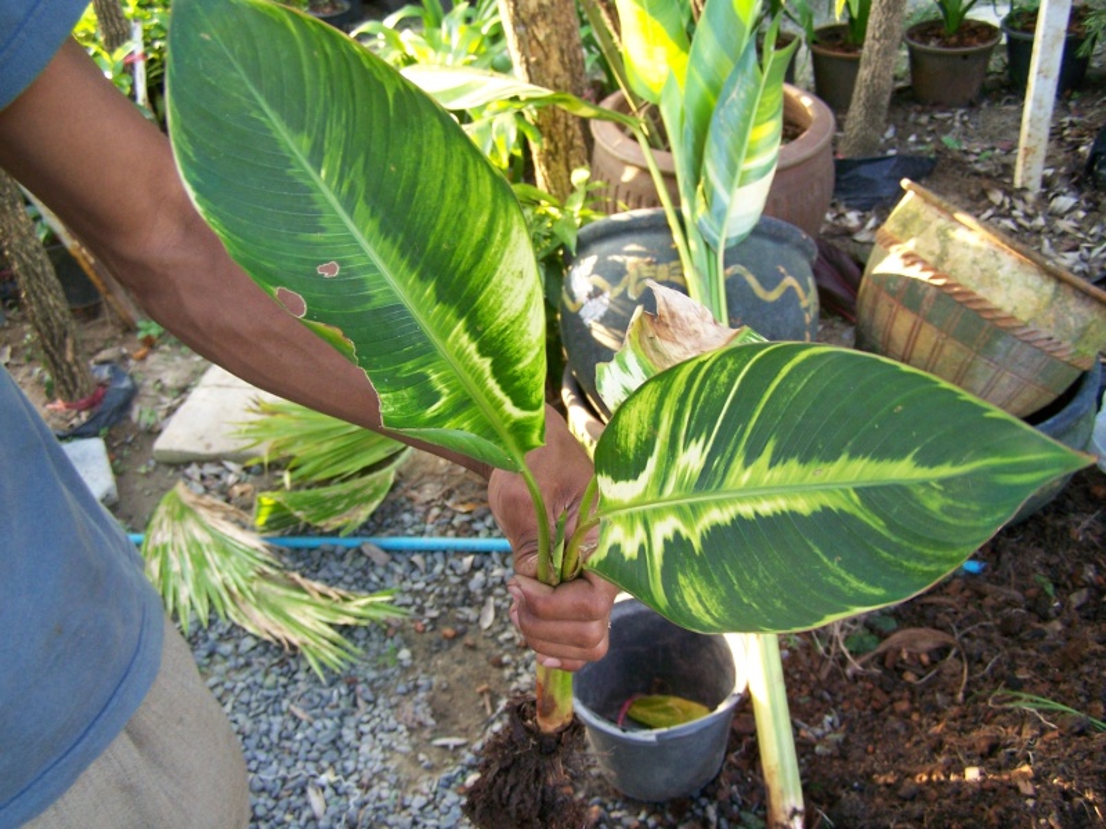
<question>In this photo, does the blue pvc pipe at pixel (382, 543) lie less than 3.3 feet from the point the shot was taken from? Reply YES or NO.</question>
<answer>NO</answer>
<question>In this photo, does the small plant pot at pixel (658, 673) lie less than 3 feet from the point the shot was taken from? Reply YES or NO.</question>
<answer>NO</answer>
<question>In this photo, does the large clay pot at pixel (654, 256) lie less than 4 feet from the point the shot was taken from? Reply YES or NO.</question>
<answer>NO</answer>
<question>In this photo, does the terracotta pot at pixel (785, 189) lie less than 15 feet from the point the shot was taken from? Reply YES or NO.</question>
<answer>YES</answer>
